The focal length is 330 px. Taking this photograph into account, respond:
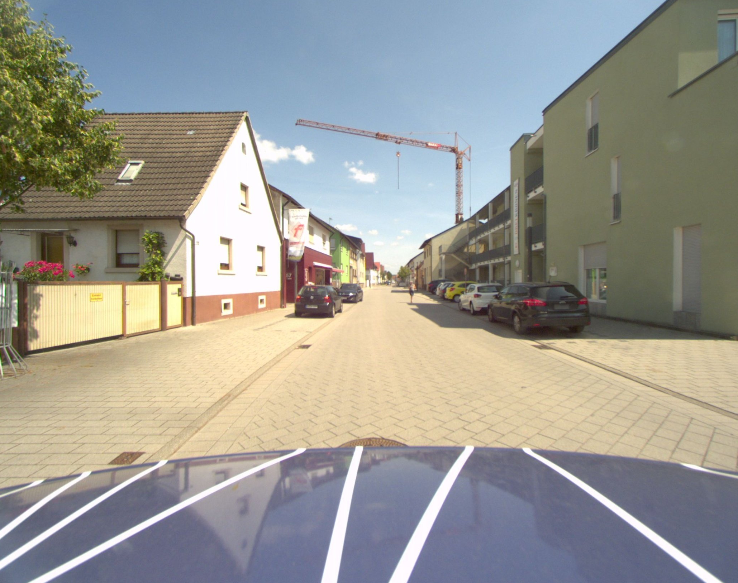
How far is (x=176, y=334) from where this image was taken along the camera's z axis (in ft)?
32.3

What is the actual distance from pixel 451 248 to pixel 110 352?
4098cm

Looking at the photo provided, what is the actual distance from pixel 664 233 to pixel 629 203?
1842 mm

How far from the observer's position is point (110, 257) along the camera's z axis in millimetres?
10312

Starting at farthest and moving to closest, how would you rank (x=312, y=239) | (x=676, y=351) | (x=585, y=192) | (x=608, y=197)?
(x=312, y=239) > (x=585, y=192) > (x=608, y=197) > (x=676, y=351)

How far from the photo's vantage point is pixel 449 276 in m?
41.1

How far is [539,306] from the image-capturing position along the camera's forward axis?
8768 mm

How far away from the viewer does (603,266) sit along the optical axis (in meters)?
12.8

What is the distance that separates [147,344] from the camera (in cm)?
839

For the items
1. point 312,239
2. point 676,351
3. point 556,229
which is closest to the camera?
point 676,351

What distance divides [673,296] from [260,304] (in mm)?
15180

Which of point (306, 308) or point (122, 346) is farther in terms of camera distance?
point (306, 308)

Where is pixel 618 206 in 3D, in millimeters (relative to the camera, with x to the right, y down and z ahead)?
(8733, -3000, 11635)

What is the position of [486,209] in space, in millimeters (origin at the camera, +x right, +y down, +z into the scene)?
(12919, -9132, 36246)

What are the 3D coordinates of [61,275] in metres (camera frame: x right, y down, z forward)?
(-9.29, -0.49, 9.56)

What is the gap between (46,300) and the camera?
6560mm

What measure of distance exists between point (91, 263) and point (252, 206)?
21.4 feet

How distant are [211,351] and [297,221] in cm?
1204

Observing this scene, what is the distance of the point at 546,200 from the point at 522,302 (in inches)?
393

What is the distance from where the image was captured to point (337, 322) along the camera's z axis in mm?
13599

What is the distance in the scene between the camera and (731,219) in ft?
25.5

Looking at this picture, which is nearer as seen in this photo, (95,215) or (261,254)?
(95,215)

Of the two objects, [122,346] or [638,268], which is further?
[638,268]
